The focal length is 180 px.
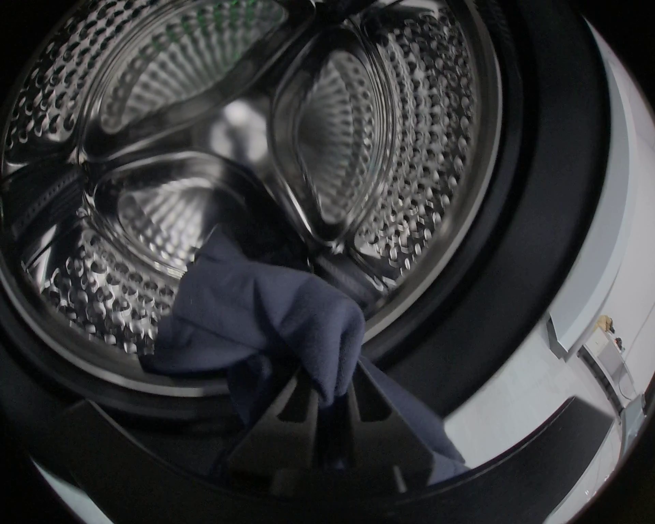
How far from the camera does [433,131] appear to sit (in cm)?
18.7

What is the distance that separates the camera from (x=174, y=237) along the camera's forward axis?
0.217m

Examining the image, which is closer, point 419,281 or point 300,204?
point 419,281

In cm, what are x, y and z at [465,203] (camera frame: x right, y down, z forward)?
(10.5, -4.4, 11.0)

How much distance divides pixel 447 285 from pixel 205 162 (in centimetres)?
29.0

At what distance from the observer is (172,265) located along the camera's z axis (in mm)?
228

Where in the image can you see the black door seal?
[531, 258]

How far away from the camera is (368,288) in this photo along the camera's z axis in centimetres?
22.0

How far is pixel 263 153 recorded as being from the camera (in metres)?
0.209

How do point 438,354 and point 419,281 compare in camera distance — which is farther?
point 419,281

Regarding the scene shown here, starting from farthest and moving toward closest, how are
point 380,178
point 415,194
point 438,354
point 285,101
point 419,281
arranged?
point 380,178 → point 415,194 → point 285,101 → point 419,281 → point 438,354

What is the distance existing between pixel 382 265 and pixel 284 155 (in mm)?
219

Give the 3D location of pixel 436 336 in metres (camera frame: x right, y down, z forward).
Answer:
(0.074, 0.051, 0.102)

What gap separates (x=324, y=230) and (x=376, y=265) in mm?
115

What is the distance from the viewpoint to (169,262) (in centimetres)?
22.3

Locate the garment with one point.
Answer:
(274, 313)

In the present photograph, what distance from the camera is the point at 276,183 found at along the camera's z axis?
239 mm

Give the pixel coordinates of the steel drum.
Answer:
[341,136]

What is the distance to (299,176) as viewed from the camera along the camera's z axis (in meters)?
0.250
